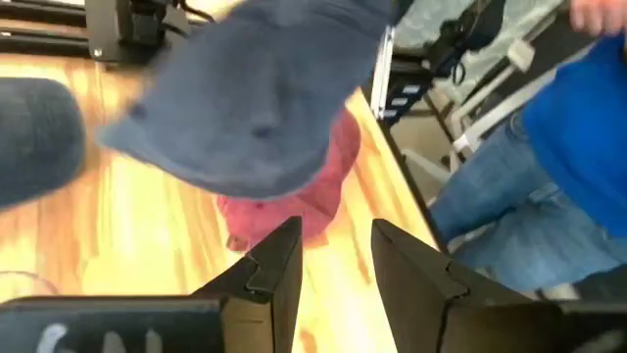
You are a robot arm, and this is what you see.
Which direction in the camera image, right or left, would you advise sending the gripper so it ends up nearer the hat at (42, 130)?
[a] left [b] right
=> a
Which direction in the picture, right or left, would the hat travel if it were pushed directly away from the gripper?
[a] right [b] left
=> b
